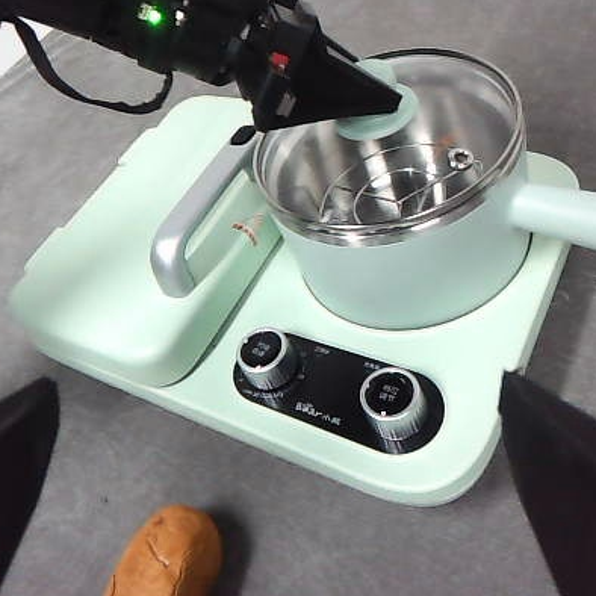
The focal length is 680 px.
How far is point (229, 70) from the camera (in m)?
0.343
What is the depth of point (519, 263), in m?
0.413
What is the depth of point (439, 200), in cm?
36.2
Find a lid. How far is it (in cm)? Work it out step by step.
Position in the image: (354, 182)
Edge pixels: (291, 227), (499, 72)
Span in pixels = √((499 − 291)² + (227 − 72)²) = 259 px
Physical span ≈ 15.2 cm
Depth = focal length × physical span ÷ span in pixels = 680 × 15.2 ÷ 259 = 39.9 cm
